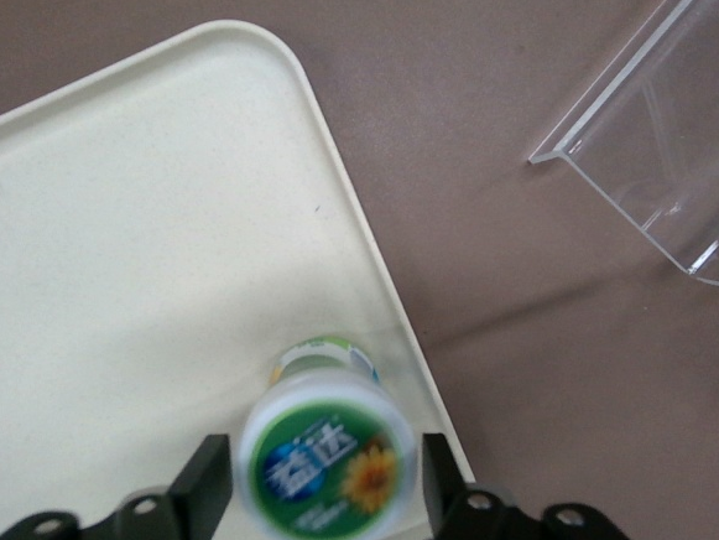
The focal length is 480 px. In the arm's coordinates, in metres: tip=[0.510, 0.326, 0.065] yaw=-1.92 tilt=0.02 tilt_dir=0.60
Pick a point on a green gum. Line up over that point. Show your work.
Green gum: at (323, 474)
Where the gripper would land: (329, 449)
Gap right in the image: about -0.002 m
Gap up in the image: about -0.006 m
Image right, in the arm's axes = (cos(yaw), sin(yaw)) = (cos(-1.92), sin(-1.92)) = (-0.342, -0.940)
Image up, in the arm's axes = (-sin(yaw), cos(yaw)) = (0.940, -0.342)
Move = gap right * image right + gap up * image up = -0.002 * (-0.342, -0.940) + (-0.006) * (0.940, -0.342) = (-0.005, 0.004) m
New position = tip + move = (0.510, 0.326) + (-0.005, 0.004) = (0.505, 0.330) m
Distance to move = sqrt((-0.005)^2 + 0.004^2) = 0.006 m
Lined up before the move (within 0.02 m)? 0.006 < 0.02, so yes
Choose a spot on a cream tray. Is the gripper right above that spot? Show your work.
Cream tray: at (145, 273)
Where the gripper would land: (329, 449)
Gap right in the image: about -0.088 m
Gap up in the image: about 0.053 m
Image right, in the arm's axes = (cos(yaw), sin(yaw)) = (cos(-1.92), sin(-1.92)) = (-0.342, -0.940)
Image up, in the arm's axes = (-sin(yaw), cos(yaw)) = (0.940, -0.342)
Move = gap right * image right + gap up * image up = -0.088 * (-0.342, -0.940) + 0.053 * (0.940, -0.342) = (0.080, 0.065) m
New position = tip + move = (0.510, 0.326) + (0.080, 0.065) = (0.590, 0.391) m
Distance to move = sqrt(0.080^2 + 0.065^2) = 0.103 m
Lined up (within 0.02 m)? 0.103 >= 0.02, so no
